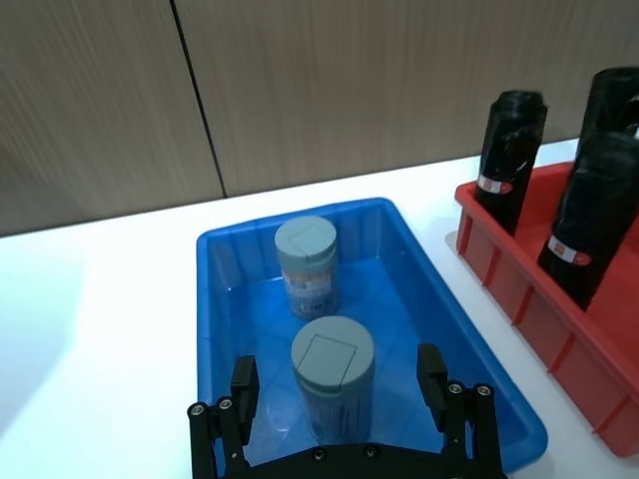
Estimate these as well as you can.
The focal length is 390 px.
Relative to the camera, pixel 467,405 sits at a depth of 15.4 cm.
Of pixel 283,87 and pixel 601,407, the shallower in depth is pixel 601,407.
The z-distance from the camera to pixel 505,261 is 32.0 cm.
Checking pixel 65,459 against pixel 427,377, the one with less depth is pixel 427,377.
The segment joining pixel 427,377 and pixel 230,435 has a length of 8.2 cm.
